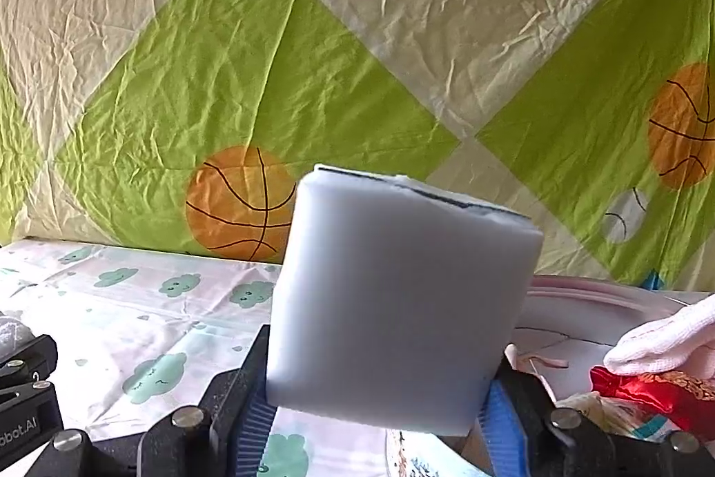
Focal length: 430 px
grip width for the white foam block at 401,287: 2.0 inches
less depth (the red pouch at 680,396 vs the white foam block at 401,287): the white foam block
